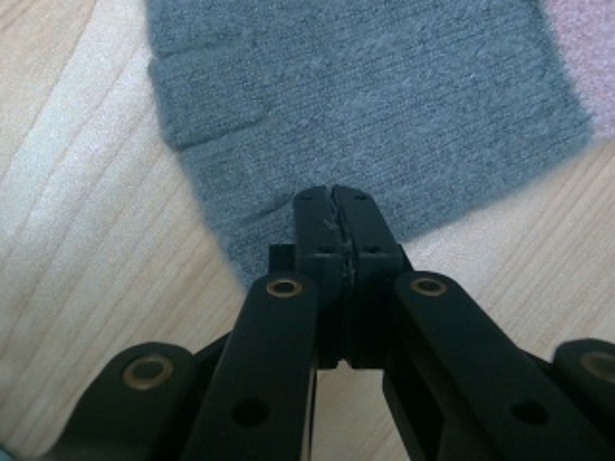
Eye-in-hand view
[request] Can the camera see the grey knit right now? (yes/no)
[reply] yes
